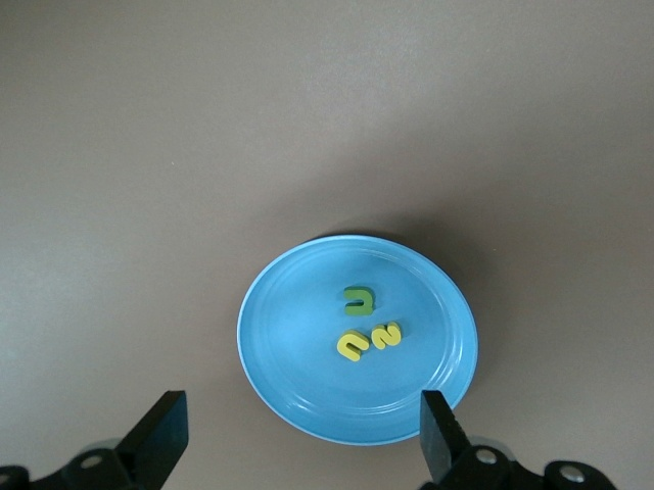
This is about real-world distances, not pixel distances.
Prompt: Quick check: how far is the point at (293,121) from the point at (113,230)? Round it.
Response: Around 0.19 meters.

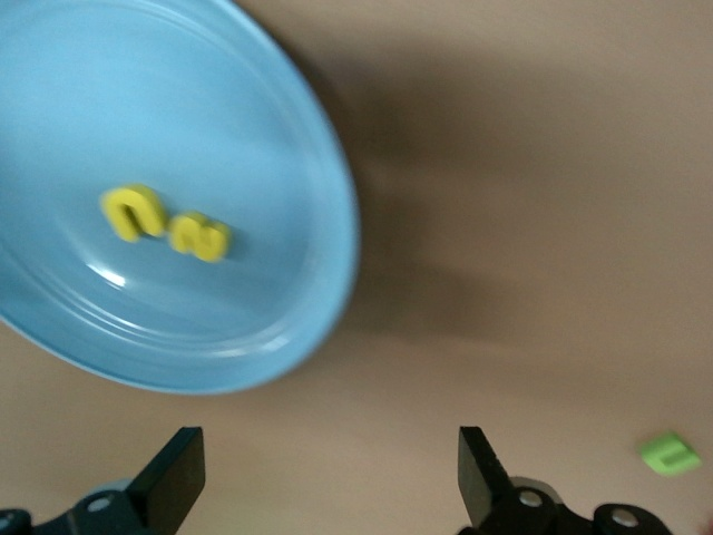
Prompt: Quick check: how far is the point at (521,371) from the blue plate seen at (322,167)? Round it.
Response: Around 0.15 meters.

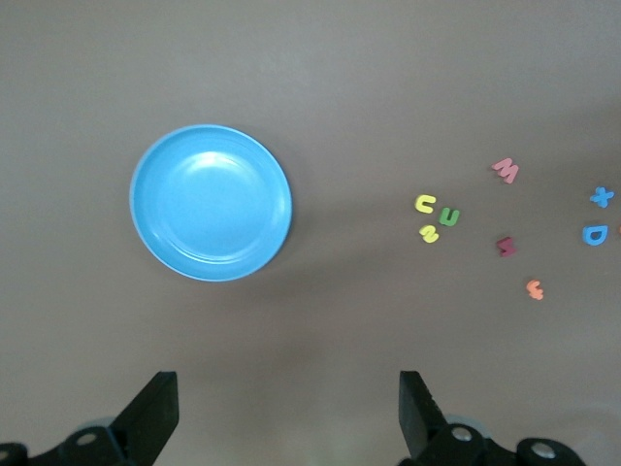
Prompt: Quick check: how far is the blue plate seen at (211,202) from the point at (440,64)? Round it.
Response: Around 0.34 meters.

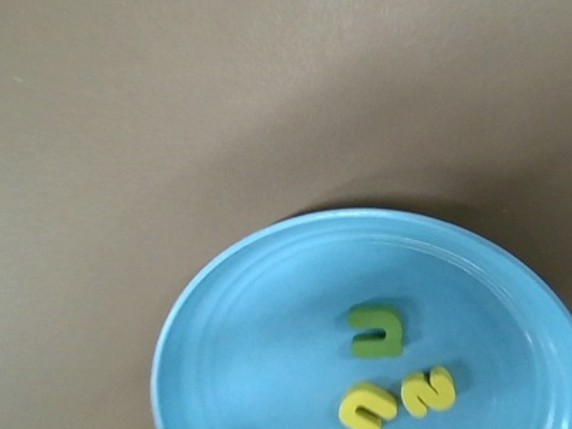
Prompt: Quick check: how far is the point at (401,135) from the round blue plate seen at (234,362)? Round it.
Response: Around 0.13 meters.

